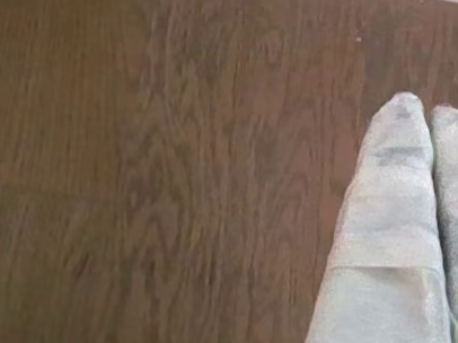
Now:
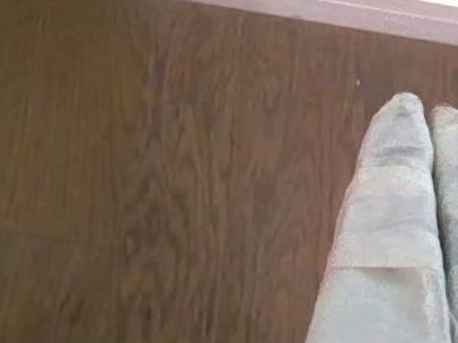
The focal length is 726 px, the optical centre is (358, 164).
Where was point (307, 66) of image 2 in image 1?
[308, 22]
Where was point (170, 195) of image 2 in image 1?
[173, 150]
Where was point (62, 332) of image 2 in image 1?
[66, 285]
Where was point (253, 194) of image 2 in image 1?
[255, 149]
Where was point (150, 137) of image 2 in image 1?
[153, 92]
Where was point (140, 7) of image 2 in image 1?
out of view
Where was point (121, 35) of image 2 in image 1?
out of view
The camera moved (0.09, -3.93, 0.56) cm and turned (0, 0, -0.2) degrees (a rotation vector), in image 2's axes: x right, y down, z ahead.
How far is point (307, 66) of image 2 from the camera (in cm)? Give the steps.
Same point in image 1: (308, 22)
Lens distortion: small
Corrected for the turn = (308, 22) rotated by (0, 0, 0.2) degrees = (308, 22)
Disparity in y = 22 - 66 = -44 px
Pixels from centre = 22 - 164 = -142 px
Depth = (focal length * move down - pixels from centre * move ahead) / disparity = (726 * (-3.93) - (-142) * 0.56) / (-44) = (-2853.18 - (-79.52)) / (-44) = -2773.66 / (-44) = 63.0 cm
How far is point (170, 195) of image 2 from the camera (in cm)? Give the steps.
Same point in image 1: (173, 150)
Lens distortion: small
Corrected for the turn = (173, 150) rotated by (0, 0, 0.2) degrees = (173, 149)
Disparity in y = 149 - 195 = -46 px
Pixels from centre = 149 - 164 = -15 px
Depth = (focal length * move down - pixels from centre * move ahead) / disparity = (726 * (-3.93) - (-15) * 0.56) / (-46) = (-2853.18 - (-8.4)) / (-46) = -2844.78 / (-46) = 61.8 cm
